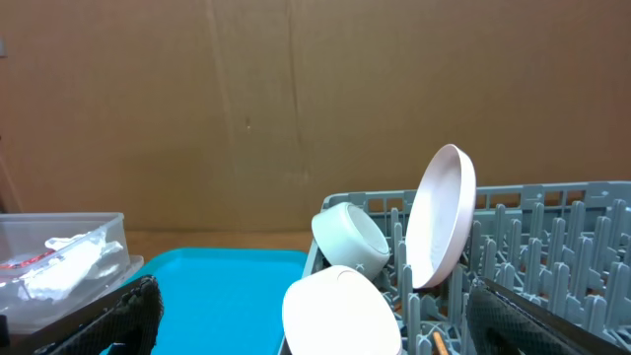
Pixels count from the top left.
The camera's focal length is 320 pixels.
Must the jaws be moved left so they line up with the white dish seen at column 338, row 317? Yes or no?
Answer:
No
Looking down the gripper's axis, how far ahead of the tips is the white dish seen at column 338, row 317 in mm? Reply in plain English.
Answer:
111 mm.
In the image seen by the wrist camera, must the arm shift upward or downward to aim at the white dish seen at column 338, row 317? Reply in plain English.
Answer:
Go down.
